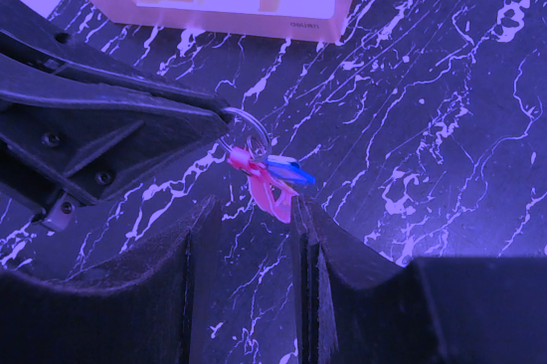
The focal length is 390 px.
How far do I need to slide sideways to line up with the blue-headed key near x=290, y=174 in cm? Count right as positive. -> +1.6
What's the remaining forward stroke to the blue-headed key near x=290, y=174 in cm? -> 3.2
